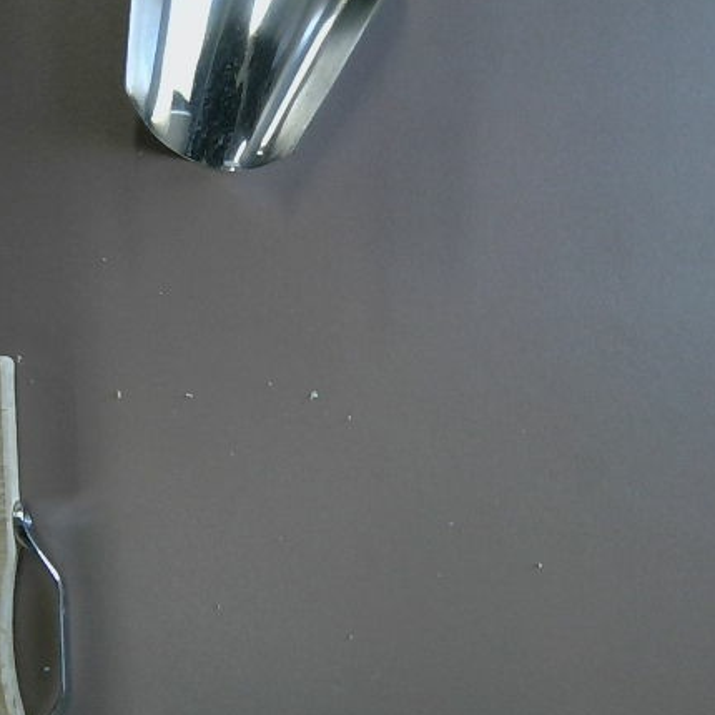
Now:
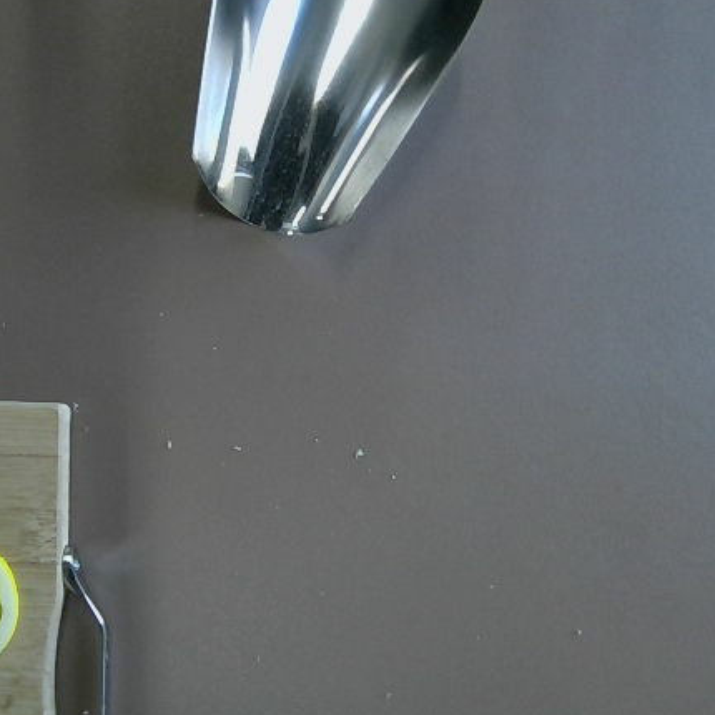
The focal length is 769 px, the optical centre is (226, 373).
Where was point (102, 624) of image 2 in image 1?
[57, 579]
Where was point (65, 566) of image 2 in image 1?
[16, 522]
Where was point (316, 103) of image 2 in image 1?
[254, 31]
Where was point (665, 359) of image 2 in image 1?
[621, 287]
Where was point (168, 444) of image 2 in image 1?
[118, 394]
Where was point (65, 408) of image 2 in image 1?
[7, 360]
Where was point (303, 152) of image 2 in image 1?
[240, 84]
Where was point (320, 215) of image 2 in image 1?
[260, 150]
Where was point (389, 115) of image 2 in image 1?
[330, 40]
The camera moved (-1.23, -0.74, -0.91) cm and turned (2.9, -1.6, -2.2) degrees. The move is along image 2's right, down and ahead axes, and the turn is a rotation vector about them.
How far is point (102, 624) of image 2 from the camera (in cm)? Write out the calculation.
Match in image 1: (57, 579)
Lens distortion: small
With the camera's turn undone = (57, 579) rotated by (-2.9, 1.6, 2.2) degrees = (68, 614)
Shift in x = 68 − 102 = -34 px
Pixels from centre = 68 − 226 = -158 px
Depth = (focal length × move right − pixels from centre × move ahead) / shift = (769 × (-1.23) − (-158) × (-0.91)) / (-34) = (-945.87 − 143.78) / (-34) = -1089.65 / (-34) = 32.0 cm
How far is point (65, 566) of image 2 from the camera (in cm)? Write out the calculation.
Match in image 1: (16, 522)
Lens distortion: small
With the camera's turn undone = (16, 522) rotated by (-2.9, 1.6, 2.2) degrees = (30, 554)
Shift in x = 30 − 65 = -35 px
Pixels from centre = 30 − 226 = -196 px
Depth = (focal length × move right − pixels from centre × move ahead) / shift = (769 × (-1.23) − (-196) × (-0.91)) / (-35) = (-945.87 − 178.36) / (-35) = -1124.23 / (-35) = 32.1 cm
